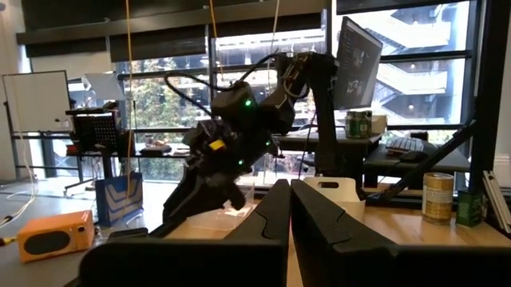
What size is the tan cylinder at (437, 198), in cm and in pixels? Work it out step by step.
True span ~ 11.6 cm
Edges: (436, 223), (439, 173)
Span in the image = sqrt((439 - 436)**2 + (223 - 173)**2) = 50 px
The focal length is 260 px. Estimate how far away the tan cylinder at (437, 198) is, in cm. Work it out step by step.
Distance from the camera = focal length * true span / span in the image = 260 * 11.6 / 50 = 60.3 cm
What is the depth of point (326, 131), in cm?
69.3
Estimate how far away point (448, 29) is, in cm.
289.4
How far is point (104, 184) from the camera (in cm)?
264.2
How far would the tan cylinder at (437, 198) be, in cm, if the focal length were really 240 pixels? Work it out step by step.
Distance from the camera = focal length * true span / span in the image = 240 * 11.6 / 50 = 55.7 cm
